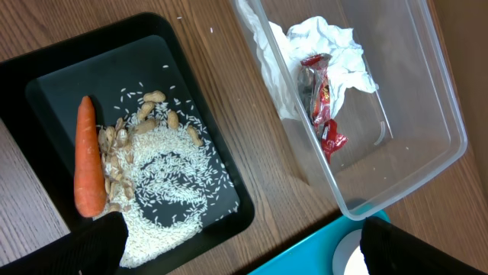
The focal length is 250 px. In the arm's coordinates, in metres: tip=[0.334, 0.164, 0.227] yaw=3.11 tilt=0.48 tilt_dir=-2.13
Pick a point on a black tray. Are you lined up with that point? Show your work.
Black tray: pixel (43, 137)
Where the gripper would land: (197, 156)
Offset right in the image: about -0.172 m
Offset up in the image: about 0.023 m
Image right, in the arm's axes = (cos(yaw), sin(yaw)) = (cos(3.11), sin(3.11)) = (-1.000, 0.032)
Image up, in the arm's axes = (-sin(yaw), cos(yaw)) = (-0.032, -1.000)
Move = offset right * image right + offset up * image up = -0.172 * (-1.000, 0.032) + 0.023 * (-0.032, -1.000) = (0.171, -0.029) m
New position = tip + move = (0.334, 0.164) + (0.171, -0.029) = (0.505, 0.135) m
Length of the move = sqrt(0.171^2 + (-0.029)^2) = 0.173 m
Lined up (within 0.02 m)? 0.173 >= 0.02, so no
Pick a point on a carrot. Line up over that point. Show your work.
Carrot: pixel (90, 195)
Where the gripper would land: (197, 156)
Offset right in the image: about -0.118 m
Offset up in the image: about -0.039 m
Image right, in the arm's axes = (cos(yaw), sin(yaw)) = (cos(3.11), sin(3.11)) = (-1.000, 0.032)
Image up, in the arm's axes = (-sin(yaw), cos(yaw)) = (-0.032, -1.000)
Move = offset right * image right + offset up * image up = -0.118 * (-1.000, 0.032) + (-0.039) * (-0.032, -1.000) = (0.119, 0.035) m
New position = tip + move = (0.334, 0.164) + (0.119, 0.035) = (0.453, 0.199) m
Length of the move = sqrt(0.119^2 + 0.035^2) = 0.124 m
Already lined up (within 0.02 m)? 0.124 >= 0.02, so no
